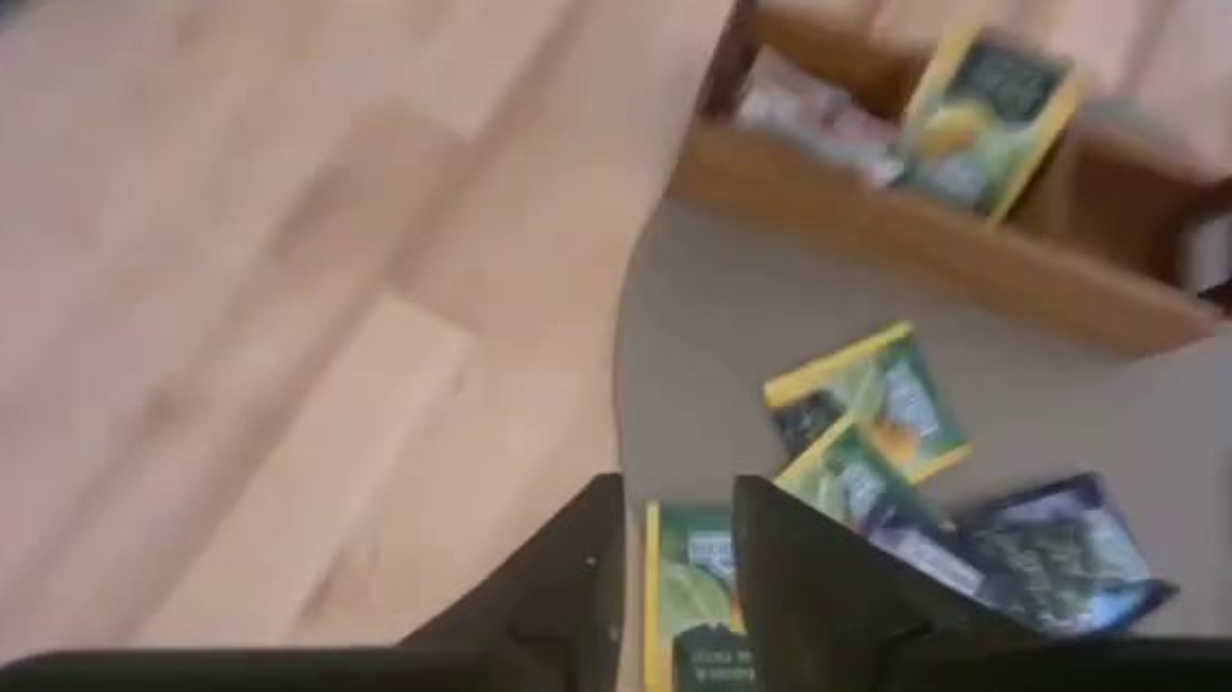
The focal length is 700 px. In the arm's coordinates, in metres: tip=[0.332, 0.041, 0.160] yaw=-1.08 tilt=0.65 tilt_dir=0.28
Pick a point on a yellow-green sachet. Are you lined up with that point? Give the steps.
Yellow-green sachet: pixel (690, 608)
Where the gripper would land if lowered straight down: (578, 553)
Gap right in the picture ~ 0.044 m
Gap up in the picture ~ -0.020 m
Picture right, in the arm's axes = (cos(yaw), sin(yaw)) = (cos(-1.08), sin(-1.08)) = (0.471, -0.882)
Picture up, in the arm's axes = (-sin(yaw), cos(yaw)) = (0.882, 0.471)
Move = gap right * picture right + gap up * picture up = 0.044 * (0.471, -0.882) + (-0.020) * (0.882, 0.471) = (0.003, -0.048) m
Target = tip + move = (0.332, 0.041) + (0.003, -0.048) = (0.335, -0.007) m
Distance to move = sqrt(0.003**2 + (-0.048)**2) = 0.048 m
Lined up (within 0.02 m)? 0.048 >= 0.02, so no
